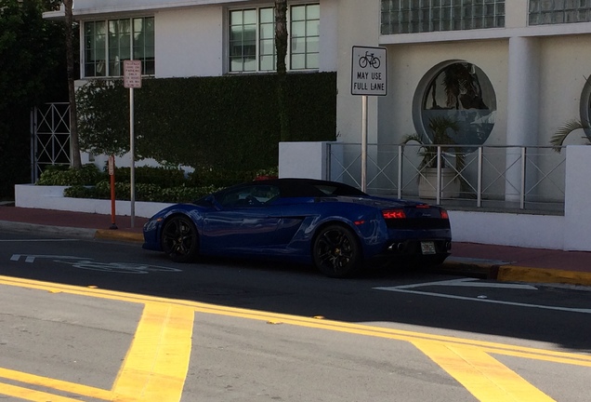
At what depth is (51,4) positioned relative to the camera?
100 ft

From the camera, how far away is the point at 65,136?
26.5 m

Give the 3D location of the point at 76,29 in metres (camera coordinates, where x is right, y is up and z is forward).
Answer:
(-6.27, 4.91, 27.36)

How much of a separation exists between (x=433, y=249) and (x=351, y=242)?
3.94 ft

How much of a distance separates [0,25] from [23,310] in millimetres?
16425

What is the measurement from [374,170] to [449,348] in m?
11.4

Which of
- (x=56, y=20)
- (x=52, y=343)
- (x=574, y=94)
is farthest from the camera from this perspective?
(x=56, y=20)

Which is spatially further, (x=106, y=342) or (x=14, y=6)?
(x=14, y=6)

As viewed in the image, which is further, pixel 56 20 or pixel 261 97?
pixel 56 20

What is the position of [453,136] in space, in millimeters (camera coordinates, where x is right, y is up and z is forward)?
(3286, 1339, 19812)

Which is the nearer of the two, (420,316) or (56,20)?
(420,316)

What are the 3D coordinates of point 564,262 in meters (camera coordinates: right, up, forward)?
(3.89, -0.89, 13.82)

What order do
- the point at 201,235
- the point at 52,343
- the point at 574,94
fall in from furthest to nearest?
the point at 574,94
the point at 201,235
the point at 52,343

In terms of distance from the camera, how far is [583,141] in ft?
58.7

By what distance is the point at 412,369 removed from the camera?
7578 mm

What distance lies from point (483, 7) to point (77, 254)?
8.84m

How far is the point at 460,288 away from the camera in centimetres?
1216

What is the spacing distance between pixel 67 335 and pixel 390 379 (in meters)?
3.22

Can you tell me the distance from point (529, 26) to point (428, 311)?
29.1 feet

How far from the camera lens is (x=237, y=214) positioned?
13.7 metres

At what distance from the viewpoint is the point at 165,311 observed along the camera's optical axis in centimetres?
1006

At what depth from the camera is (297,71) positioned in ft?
70.3

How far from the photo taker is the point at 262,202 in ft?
44.9
